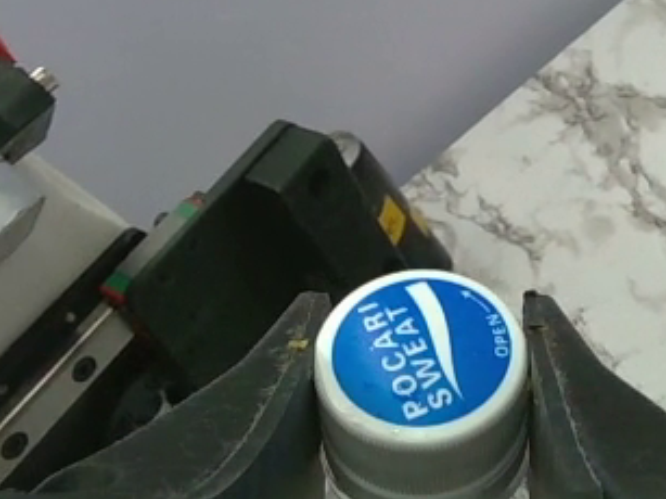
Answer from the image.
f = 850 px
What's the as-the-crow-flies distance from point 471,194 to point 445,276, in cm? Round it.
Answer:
I get 59 cm.
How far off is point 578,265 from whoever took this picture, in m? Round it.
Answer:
About 0.59 m.
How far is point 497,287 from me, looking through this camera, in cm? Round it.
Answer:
Looks like 63 cm.
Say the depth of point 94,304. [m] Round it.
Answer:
The camera is 0.21 m from point 94,304.
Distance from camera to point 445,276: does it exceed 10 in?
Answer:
Nope
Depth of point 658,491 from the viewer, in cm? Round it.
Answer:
Estimated at 7 cm.
